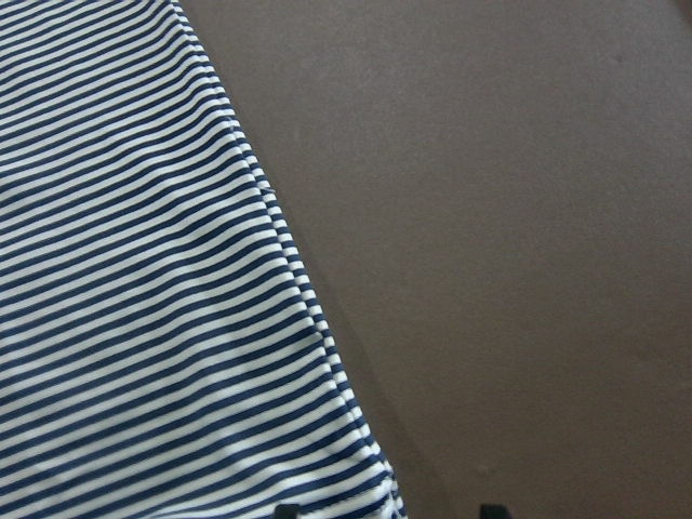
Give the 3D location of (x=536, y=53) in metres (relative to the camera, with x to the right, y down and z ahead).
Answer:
(0.079, -0.085, 0.208)

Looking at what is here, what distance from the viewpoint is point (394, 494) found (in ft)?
0.541

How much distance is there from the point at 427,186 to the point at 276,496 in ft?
0.410

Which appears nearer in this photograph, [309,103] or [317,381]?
[317,381]

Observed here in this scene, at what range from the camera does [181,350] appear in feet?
0.610

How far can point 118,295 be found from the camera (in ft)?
0.643

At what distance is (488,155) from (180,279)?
13.0cm

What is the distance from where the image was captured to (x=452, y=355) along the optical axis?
17.8 cm

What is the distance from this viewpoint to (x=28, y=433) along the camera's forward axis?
18.4 centimetres

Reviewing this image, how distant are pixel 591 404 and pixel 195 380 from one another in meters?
0.139

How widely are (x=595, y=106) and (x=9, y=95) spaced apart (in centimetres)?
25.7

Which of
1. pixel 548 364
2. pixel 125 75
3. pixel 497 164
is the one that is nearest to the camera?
pixel 548 364

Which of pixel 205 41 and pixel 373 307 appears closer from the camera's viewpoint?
pixel 373 307

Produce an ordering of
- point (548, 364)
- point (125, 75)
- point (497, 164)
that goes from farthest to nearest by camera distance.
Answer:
1. point (125, 75)
2. point (497, 164)
3. point (548, 364)

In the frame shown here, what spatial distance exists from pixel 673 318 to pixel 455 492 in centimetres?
9.6

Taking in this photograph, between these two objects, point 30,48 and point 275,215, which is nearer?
point 275,215

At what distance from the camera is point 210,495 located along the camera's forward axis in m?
0.170

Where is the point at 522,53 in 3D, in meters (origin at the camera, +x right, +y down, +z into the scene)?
(0.073, -0.085, 0.209)

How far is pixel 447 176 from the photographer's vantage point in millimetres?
197

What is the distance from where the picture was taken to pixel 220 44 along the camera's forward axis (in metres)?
0.228

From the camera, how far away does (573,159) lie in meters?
0.194

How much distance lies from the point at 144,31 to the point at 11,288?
5.01 inches

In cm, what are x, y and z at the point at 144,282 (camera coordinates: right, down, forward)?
(-8.0, 1.0, 19.6)
